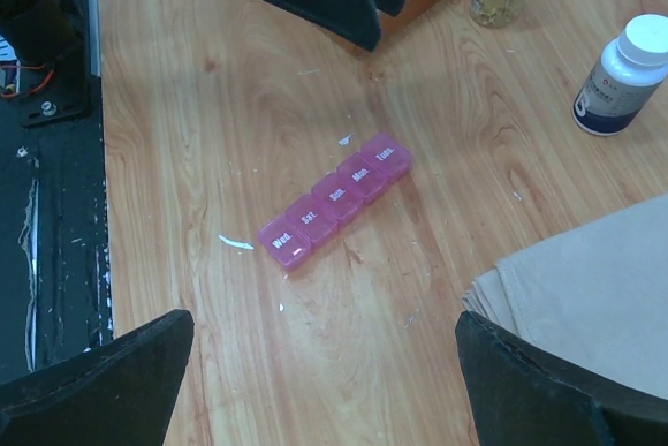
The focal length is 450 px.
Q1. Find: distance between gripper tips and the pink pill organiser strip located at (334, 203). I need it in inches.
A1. 8.8 in.

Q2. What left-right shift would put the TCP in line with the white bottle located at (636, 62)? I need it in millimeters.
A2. 224 mm right.

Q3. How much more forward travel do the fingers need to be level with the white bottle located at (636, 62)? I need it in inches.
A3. 9.6 in.

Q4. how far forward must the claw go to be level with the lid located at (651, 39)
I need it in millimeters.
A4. 250 mm.

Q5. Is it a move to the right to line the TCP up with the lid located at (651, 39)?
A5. Yes.

